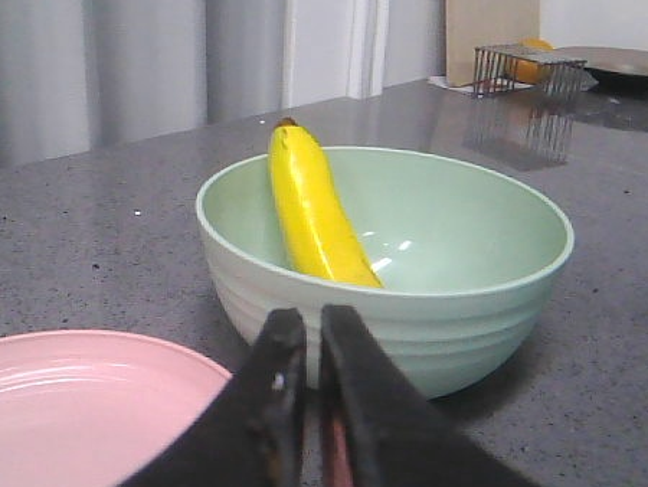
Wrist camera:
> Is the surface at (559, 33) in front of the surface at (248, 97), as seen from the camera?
no
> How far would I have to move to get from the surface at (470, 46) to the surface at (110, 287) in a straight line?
77 centimeters
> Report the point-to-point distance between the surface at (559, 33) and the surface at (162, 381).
106 centimeters
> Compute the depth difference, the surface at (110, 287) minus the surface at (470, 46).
-59 centimeters
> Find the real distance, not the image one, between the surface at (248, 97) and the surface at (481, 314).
64 centimeters
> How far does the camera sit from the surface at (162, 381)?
36 centimeters
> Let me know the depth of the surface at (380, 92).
101 centimeters
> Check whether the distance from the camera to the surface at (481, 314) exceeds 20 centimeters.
yes
